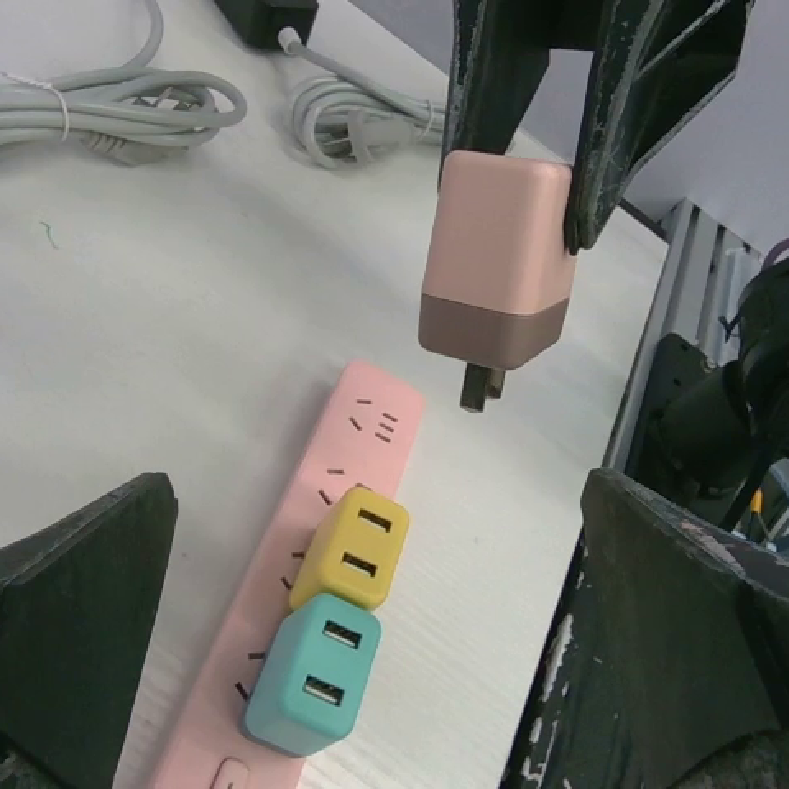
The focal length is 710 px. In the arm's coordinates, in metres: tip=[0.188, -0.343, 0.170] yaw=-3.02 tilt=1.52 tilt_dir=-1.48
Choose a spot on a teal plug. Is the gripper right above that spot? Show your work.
Teal plug: pixel (311, 686)
Spot straight below the gripper: (230, 656)
Offset right in the picture ≈ 0.017 m
Offset up in the picture ≈ -0.017 m
Picture right, in the arm's axes = (cos(yaw), sin(yaw)) = (cos(-3.02), sin(-3.02)) = (-0.993, -0.121)
Picture up, in the arm's axes = (-sin(yaw), cos(yaw)) = (0.121, -0.993)
Move = offset right × picture right + offset up × picture up = 0.017 × (-0.993, -0.121) + (-0.017) × (0.121, -0.993) = (-0.019, 0.015) m
Goal = tip + move = (0.188, -0.343) + (-0.019, 0.015) = (0.169, -0.328) m
Length of the move = √((-0.019)² + 0.015²) = 0.024 m
Lined up (within 0.02 m)? 0.024 ≥ 0.02, so no
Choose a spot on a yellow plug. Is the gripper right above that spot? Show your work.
Yellow plug: pixel (359, 538)
Spot straight below the gripper: (230, 656)
Offset right in the picture ≈ 0.029 m
Offset up in the picture ≈ 0.031 m
Picture right, in the arm's axes = (cos(yaw), sin(yaw)) = (cos(-3.02), sin(-3.02)) = (-0.993, -0.121)
Picture up, in the arm's axes = (-sin(yaw), cos(yaw)) = (0.121, -0.993)
Move = offset right × picture right + offset up × picture up = 0.029 × (-0.993, -0.121) + 0.031 × (0.121, -0.993) = (-0.025, -0.034) m
Goal = tip + move = (0.188, -0.343) + (-0.025, -0.034) = (0.163, -0.377) m
Length of the move = √((-0.025)² + (-0.034)²) = 0.042 m
Lined up (within 0.02 m)? 0.042 ≥ 0.02, so no
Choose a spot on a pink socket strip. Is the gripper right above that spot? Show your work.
Pink socket strip: pixel (364, 434)
Spot straight below the gripper: (230, 656)
Offset right in the picture ≈ 0.048 m
Offset up in the picture ≈ 0.103 m
Picture right, in the arm's axes = (cos(yaw), sin(yaw)) = (cos(-3.02), sin(-3.02)) = (-0.993, -0.121)
Picture up, in the arm's axes = (-sin(yaw), cos(yaw)) = (0.121, -0.993)
Move = offset right × picture right + offset up × picture up = 0.048 × (-0.993, -0.121) + 0.103 × (0.121, -0.993) = (-0.035, -0.108) m
Goal = tip + move = (0.188, -0.343) + (-0.035, -0.108) = (0.153, -0.451) m
Length of the move = √((-0.035)² + (-0.108)²) = 0.114 m
Lined up (within 0.02 m)? 0.114 ≥ 0.02, so no
